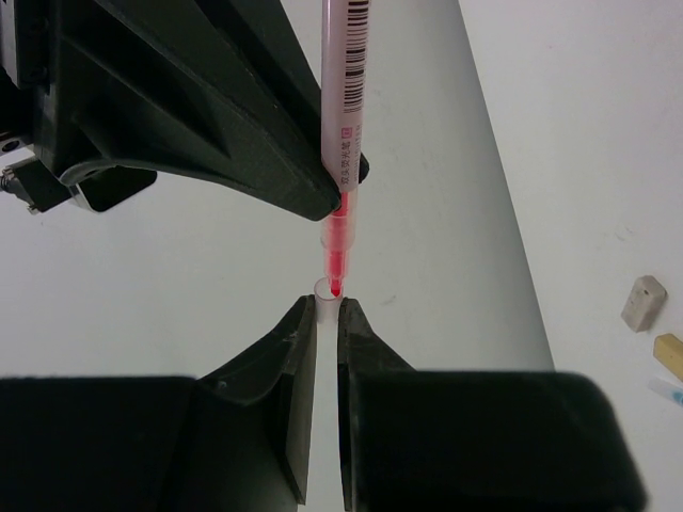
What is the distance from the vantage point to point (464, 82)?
0.618 meters

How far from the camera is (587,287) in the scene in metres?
0.431

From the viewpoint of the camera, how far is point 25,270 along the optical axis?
0.666 m

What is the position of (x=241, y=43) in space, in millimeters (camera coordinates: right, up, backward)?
(-26, 56, -106)

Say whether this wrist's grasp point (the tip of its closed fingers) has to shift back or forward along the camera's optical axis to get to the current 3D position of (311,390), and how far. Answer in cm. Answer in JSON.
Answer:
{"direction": "back", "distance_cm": 2.9}

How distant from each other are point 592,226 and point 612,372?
16.3 cm

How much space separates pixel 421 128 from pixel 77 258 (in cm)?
57.8

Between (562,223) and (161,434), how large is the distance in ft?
1.595

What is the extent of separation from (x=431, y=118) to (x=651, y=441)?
48.1 cm

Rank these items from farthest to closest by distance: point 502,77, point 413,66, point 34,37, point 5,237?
point 5,237, point 413,66, point 502,77, point 34,37

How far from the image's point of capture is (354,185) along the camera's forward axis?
0.366ft

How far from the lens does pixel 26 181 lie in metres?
0.192

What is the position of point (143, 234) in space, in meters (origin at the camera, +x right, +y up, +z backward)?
(-0.315, 0.043, -0.650)

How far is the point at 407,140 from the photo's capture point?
2.082 feet

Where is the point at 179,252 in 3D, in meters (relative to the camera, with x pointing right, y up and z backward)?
(-0.258, 0.015, -0.652)

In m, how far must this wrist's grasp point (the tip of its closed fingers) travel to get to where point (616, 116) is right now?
0.298

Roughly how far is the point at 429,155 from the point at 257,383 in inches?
23.91

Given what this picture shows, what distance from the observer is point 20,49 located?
0.345ft

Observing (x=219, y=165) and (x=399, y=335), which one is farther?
(x=399, y=335)

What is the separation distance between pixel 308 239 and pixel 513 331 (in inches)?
13.99

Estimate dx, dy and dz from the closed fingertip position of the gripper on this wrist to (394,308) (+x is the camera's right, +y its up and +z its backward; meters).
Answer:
(0.085, -0.059, -0.518)

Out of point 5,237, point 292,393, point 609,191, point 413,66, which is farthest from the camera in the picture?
point 5,237

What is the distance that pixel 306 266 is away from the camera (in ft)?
2.135

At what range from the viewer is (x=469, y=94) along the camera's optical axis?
620 mm

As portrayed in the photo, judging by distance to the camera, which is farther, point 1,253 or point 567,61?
point 1,253

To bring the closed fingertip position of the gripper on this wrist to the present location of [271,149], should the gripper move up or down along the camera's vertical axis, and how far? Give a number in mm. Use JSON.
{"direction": "up", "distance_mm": 45}

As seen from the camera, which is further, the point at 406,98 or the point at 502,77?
the point at 406,98
